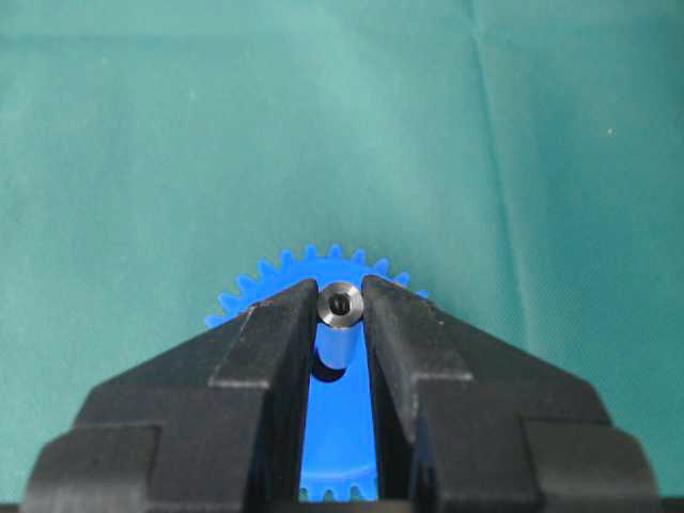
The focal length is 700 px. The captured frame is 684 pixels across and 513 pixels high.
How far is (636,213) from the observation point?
0.275m

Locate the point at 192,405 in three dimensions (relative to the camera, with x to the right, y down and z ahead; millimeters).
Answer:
(-17, 17, 84)

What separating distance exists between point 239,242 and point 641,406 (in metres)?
0.161

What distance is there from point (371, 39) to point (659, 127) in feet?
0.408

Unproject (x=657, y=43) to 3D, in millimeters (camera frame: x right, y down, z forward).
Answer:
(137, -96, 297)

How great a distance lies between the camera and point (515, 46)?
29.1 centimetres

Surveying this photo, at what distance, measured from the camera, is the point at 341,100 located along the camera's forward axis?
10.96 inches

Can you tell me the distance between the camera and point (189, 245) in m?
0.260

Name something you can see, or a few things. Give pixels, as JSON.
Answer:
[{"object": "shaft", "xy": [341, 320]}]

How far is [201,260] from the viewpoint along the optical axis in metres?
0.259

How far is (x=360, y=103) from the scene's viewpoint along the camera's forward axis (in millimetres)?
278

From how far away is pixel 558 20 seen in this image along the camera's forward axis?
0.971 feet

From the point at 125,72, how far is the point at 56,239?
72 mm

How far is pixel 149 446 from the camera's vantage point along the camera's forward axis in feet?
0.251

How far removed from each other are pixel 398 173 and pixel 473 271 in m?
0.048
